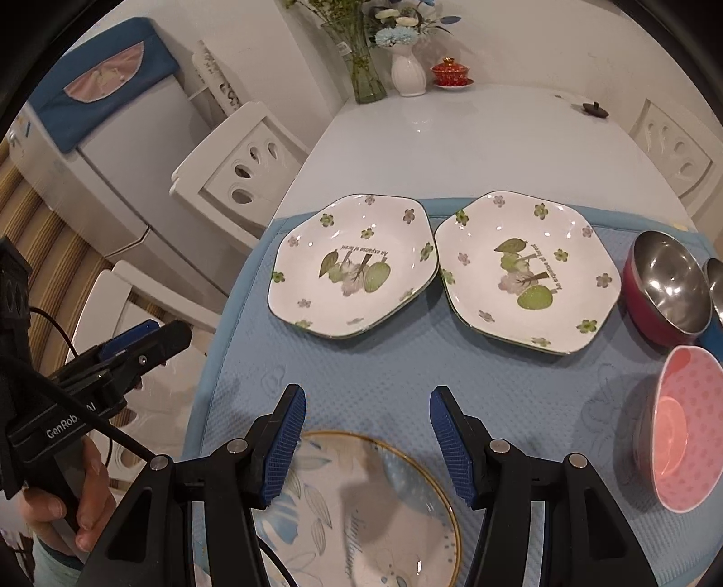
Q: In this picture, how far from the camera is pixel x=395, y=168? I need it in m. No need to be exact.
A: 0.42 m, roughly.
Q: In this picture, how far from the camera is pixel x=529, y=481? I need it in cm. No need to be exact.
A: 5 cm, roughly.
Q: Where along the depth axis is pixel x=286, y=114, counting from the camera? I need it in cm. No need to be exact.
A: It's roughly 64 cm from the lens.
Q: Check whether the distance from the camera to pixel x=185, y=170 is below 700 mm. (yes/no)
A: Yes
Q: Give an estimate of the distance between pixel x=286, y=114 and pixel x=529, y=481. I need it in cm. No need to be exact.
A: 84 cm
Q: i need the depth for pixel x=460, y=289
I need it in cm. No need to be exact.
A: About 24 cm.
